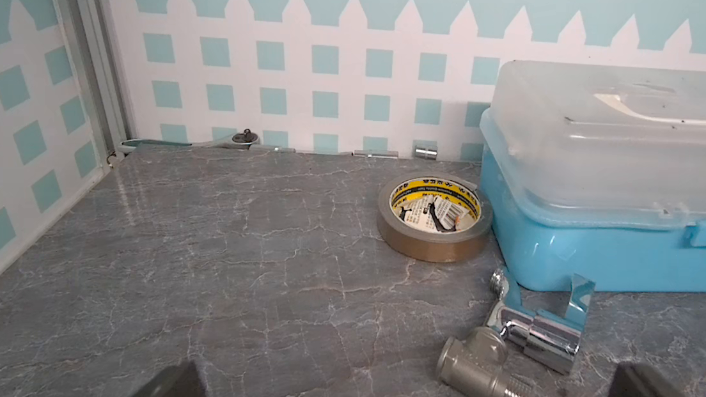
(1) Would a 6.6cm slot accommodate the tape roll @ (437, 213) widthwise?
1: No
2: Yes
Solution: 1
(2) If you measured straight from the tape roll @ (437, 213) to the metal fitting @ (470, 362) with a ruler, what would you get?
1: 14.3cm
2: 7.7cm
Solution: 1
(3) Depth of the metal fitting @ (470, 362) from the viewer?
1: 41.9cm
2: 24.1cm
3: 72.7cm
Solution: 2
